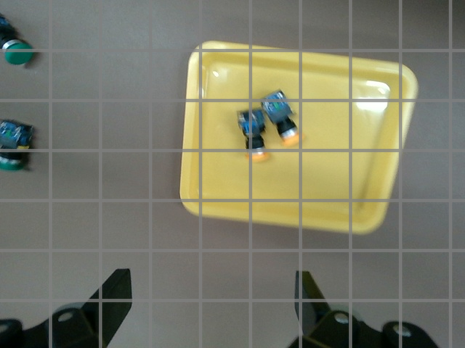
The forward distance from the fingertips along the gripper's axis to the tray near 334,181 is 31cm.
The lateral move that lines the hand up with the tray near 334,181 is 18cm to the right.
